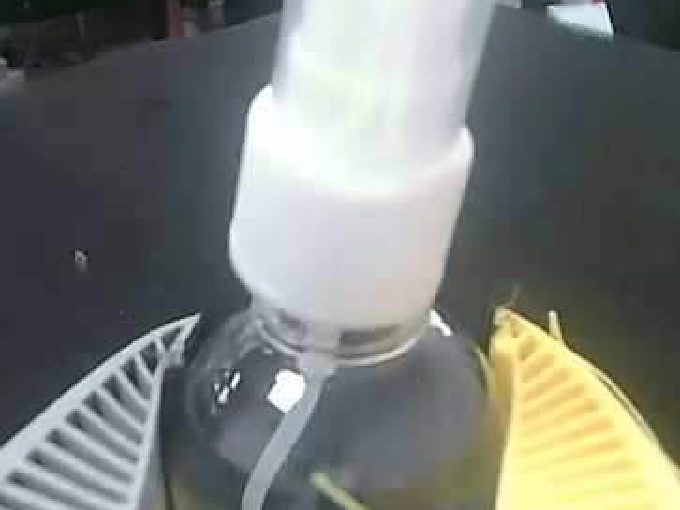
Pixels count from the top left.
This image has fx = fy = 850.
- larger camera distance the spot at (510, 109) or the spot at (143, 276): spot at (510, 109)
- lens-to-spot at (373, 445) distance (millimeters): 94
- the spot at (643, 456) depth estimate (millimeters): 96
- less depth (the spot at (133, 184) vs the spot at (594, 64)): spot at (133, 184)
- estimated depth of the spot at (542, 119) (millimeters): 410
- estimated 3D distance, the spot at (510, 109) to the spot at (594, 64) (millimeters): 83
